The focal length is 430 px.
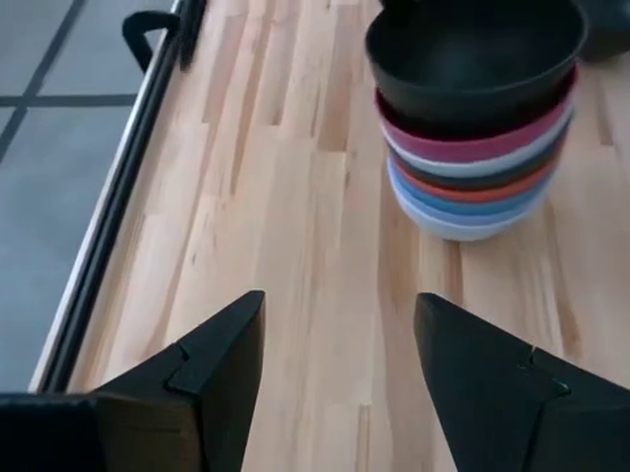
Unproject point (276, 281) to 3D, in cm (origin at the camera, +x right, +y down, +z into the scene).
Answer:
(-4.3, 5.0, 46.7)

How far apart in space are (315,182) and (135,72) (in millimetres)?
1846

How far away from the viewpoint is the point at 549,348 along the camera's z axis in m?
0.40

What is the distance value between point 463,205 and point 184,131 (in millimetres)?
404

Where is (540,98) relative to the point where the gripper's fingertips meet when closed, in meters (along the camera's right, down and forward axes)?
(0.138, -0.109, 0.168)

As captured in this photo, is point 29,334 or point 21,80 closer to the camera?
point 29,334

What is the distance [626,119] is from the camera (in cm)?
50.9

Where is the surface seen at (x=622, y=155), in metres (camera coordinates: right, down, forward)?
(0.351, -0.092, 0.487)

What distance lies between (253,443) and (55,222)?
1597mm

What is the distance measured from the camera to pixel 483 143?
0.29m

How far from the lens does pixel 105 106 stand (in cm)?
191.6

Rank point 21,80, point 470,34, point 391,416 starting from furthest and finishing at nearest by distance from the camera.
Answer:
1. point 21,80
2. point 391,416
3. point 470,34

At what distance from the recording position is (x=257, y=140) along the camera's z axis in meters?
0.56

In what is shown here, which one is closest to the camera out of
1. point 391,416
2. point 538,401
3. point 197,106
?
point 538,401

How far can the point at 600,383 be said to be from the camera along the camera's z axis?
0.06m

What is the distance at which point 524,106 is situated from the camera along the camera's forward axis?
0.28 m

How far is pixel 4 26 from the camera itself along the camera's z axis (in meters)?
2.34

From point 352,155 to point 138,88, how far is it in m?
1.75

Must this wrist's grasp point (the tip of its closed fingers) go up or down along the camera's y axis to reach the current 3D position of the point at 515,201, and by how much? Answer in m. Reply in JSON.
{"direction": "up", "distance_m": 0.048}

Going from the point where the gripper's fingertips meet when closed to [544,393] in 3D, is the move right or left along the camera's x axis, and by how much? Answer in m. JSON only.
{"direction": "right", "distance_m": 0.025}

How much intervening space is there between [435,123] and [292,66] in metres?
0.38

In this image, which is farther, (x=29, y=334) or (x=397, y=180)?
(x=29, y=334)

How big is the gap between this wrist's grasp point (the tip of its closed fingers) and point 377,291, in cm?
34.5

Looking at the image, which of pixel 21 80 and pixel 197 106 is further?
pixel 21 80

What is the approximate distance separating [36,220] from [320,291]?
1650mm

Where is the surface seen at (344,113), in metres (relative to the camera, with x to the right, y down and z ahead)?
(0.039, -0.163, 0.567)

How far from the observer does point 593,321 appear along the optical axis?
40.7 cm
